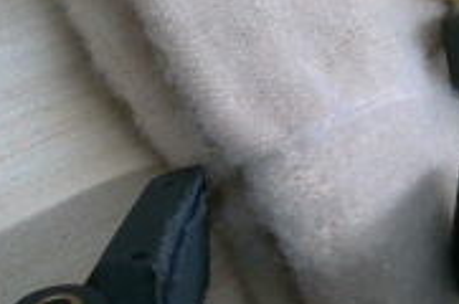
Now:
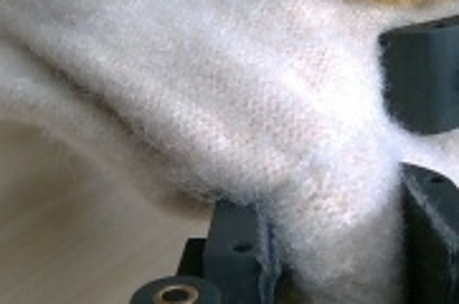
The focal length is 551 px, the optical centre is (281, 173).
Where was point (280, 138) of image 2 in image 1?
moved
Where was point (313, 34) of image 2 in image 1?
moved
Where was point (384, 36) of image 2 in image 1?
moved
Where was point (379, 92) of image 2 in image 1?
moved
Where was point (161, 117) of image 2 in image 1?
moved
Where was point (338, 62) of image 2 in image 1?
moved
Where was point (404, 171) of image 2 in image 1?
moved
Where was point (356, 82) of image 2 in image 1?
moved
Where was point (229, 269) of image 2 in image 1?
on the gripper
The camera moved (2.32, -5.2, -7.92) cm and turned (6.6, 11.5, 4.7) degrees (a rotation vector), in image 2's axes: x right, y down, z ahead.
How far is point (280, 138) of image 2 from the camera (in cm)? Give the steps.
Match in image 1: it moved, so can't triangulate
Estimated depth ~ 8.7 cm
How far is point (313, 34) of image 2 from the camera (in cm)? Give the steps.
Match in image 1: it moved, so can't triangulate
Estimated depth ~ 9.5 cm
